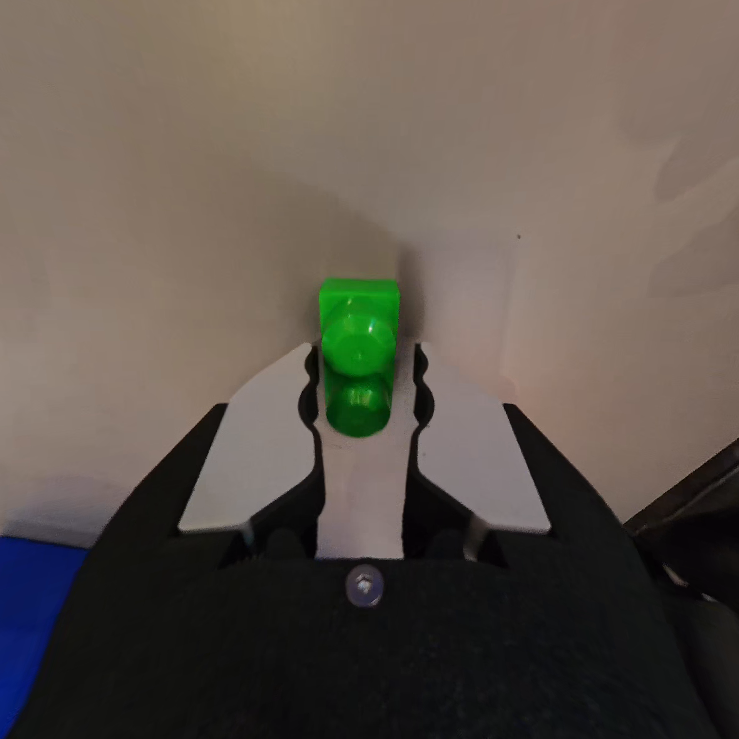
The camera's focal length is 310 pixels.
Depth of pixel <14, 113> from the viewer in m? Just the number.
0.105

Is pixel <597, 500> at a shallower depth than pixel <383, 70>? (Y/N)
Y

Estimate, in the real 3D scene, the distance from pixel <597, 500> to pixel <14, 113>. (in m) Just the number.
0.207

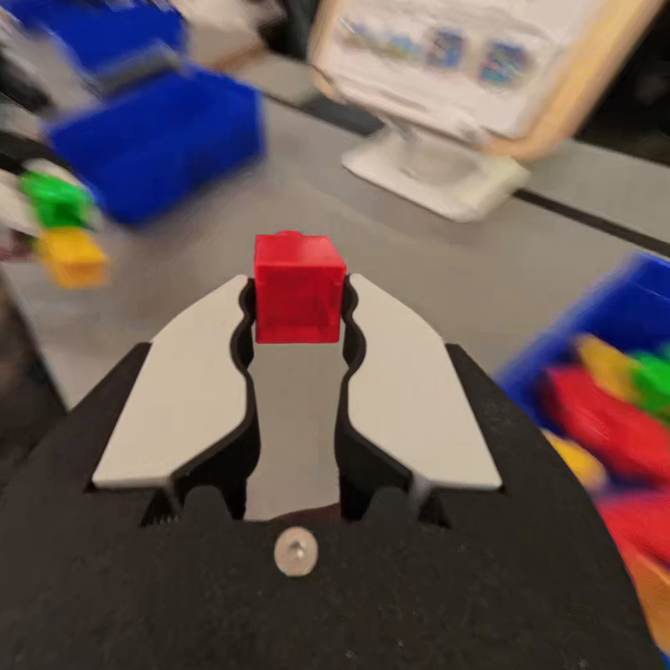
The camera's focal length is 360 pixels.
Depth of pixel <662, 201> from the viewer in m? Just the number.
0.481

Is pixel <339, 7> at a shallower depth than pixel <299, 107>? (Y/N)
Y

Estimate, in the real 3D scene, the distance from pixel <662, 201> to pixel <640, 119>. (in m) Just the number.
1.758

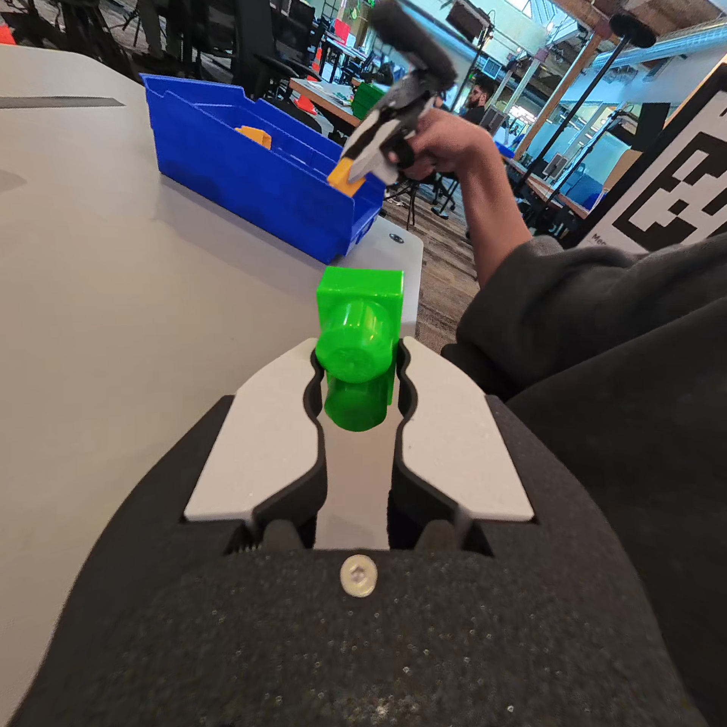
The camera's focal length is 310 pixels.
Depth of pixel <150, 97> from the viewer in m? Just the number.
0.357

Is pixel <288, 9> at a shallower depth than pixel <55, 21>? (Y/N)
N

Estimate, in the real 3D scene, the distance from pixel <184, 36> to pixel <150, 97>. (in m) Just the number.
3.556

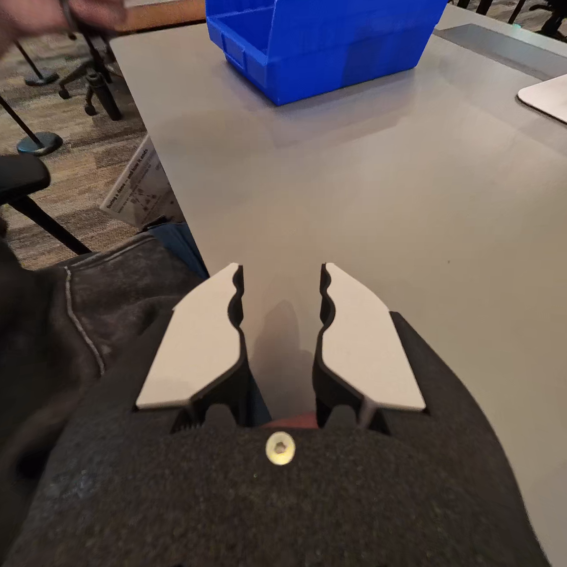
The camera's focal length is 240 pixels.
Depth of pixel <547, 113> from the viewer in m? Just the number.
0.321

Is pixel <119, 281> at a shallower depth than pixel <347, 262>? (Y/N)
N

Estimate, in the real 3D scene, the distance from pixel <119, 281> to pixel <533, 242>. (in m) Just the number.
0.434

